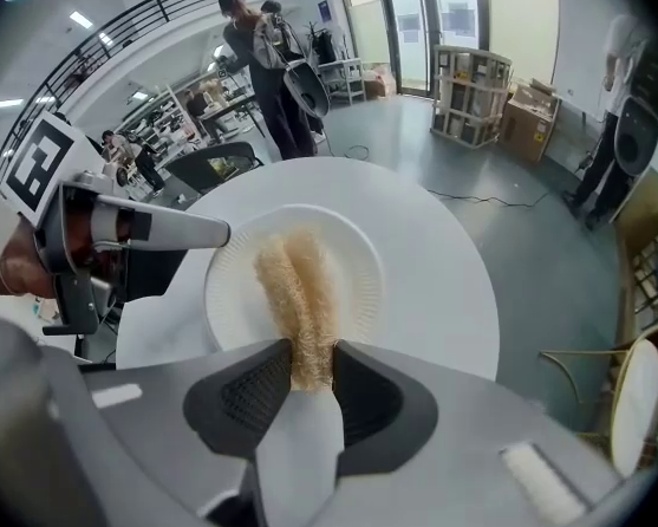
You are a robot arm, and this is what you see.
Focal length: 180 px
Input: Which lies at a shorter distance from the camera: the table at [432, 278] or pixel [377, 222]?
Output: The table at [432, 278]
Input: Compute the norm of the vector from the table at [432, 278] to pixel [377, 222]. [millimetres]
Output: 85 mm
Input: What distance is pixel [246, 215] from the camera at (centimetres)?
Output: 25 cm
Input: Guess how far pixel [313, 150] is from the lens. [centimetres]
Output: 146 cm
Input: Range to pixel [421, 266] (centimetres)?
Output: 17 cm
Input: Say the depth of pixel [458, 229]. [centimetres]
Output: 17 cm
